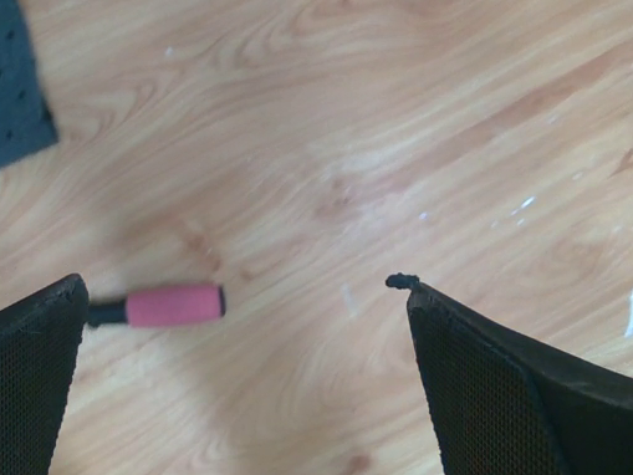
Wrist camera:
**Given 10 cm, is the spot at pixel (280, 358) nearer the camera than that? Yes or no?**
no

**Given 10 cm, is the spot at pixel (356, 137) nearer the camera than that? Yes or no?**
no

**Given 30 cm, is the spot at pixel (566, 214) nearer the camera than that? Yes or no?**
no

